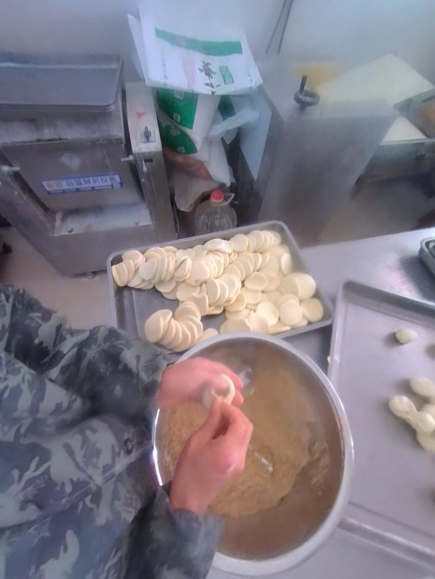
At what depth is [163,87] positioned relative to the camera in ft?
3.586

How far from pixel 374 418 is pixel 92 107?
1.334 m

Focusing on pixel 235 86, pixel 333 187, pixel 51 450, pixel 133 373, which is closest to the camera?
pixel 51 450

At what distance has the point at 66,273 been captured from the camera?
5.262 ft

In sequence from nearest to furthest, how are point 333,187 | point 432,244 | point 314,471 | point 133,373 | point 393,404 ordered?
1. point 133,373
2. point 314,471
3. point 393,404
4. point 432,244
5. point 333,187

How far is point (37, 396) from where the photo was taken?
0.866 feet

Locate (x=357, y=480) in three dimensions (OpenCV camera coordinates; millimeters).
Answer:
(313, 429, 532)

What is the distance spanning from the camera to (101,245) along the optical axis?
141.5 cm

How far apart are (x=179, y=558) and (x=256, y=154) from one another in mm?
1753

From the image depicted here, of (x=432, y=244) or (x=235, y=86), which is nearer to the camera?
(x=432, y=244)

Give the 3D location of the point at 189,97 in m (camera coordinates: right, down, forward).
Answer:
(-0.136, -0.920, 1.139)

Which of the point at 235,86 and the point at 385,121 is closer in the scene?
the point at 385,121

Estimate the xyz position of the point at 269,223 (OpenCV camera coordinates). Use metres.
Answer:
(0.181, -0.230, 0.831)

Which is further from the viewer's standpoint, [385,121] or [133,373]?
[385,121]

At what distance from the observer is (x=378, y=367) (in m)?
0.689

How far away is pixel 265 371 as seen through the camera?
60.1 cm

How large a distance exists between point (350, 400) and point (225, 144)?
151.1 cm

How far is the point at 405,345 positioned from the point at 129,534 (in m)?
0.788

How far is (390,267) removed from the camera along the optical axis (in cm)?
83.9

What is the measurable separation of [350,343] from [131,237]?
123.4cm

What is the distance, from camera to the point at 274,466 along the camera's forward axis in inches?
20.73

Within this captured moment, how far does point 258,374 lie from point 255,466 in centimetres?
19.2

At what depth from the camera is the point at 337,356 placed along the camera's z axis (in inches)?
25.57
